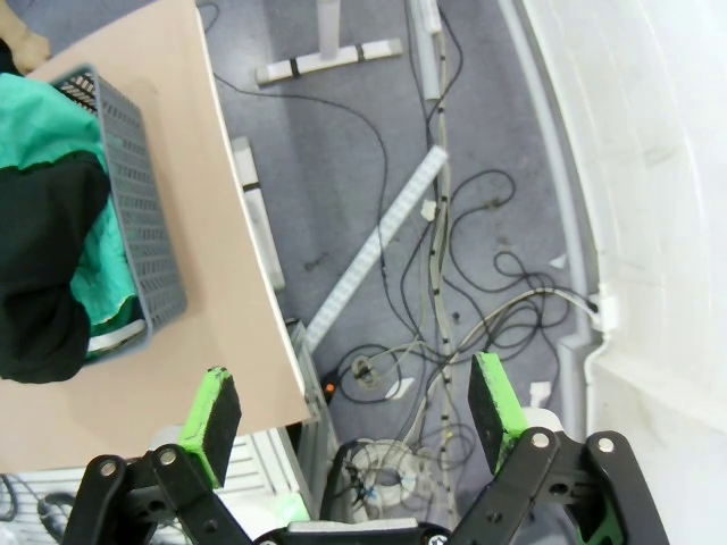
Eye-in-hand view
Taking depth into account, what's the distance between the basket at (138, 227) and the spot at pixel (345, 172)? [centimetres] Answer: roughly 103.9 cm
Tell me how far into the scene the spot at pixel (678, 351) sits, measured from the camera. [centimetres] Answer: roughly 95.3 cm
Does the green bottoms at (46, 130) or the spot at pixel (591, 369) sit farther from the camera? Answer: the spot at pixel (591, 369)
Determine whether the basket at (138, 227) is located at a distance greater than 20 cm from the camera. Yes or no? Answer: yes
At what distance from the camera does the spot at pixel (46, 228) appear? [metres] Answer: roughly 0.259 m
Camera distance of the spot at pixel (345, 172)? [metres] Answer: roughly 1.339 m
